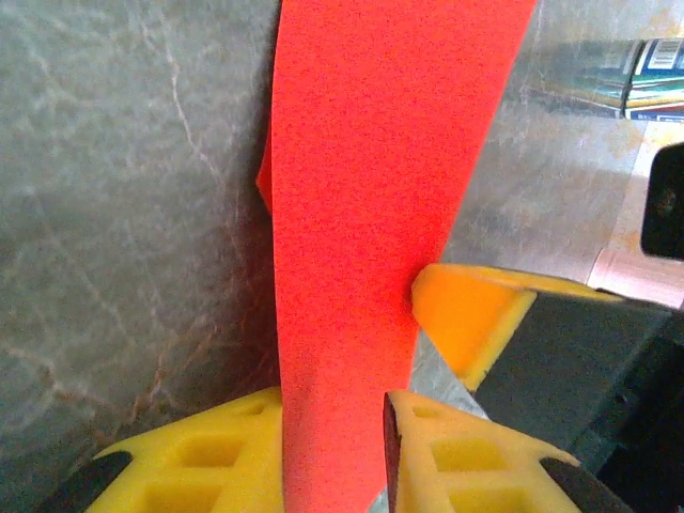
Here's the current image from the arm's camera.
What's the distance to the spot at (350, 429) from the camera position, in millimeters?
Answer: Roughly 136mm from the viewpoint.
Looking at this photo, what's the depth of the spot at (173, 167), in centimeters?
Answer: Around 7.1cm.
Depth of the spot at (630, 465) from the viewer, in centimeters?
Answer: About 12.1cm.
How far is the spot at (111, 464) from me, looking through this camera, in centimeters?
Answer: Its depth is about 6.2cm.
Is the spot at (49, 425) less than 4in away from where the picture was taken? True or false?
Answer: True.
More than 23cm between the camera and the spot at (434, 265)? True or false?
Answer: False.
